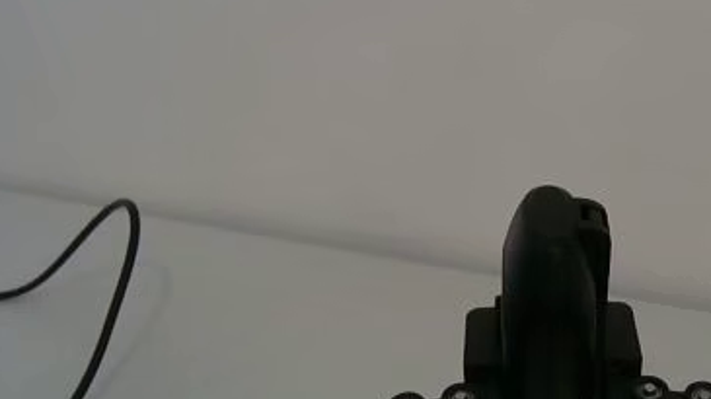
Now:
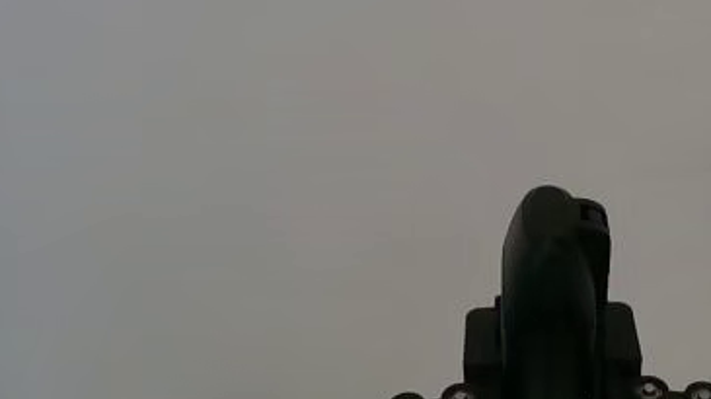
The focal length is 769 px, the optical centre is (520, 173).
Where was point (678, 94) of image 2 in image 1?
out of view
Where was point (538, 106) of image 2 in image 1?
out of view
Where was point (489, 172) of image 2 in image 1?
out of view
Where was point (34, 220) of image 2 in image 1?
out of view
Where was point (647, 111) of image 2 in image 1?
out of view
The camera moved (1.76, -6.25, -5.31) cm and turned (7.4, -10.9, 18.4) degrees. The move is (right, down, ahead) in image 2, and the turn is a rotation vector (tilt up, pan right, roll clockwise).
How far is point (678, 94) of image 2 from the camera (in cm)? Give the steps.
In image 1: out of view, so can't triangulate
Estimated depth ~ 42.9 cm
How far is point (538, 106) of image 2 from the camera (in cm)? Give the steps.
In image 1: out of view, so can't triangulate
Estimated depth ~ 45.3 cm
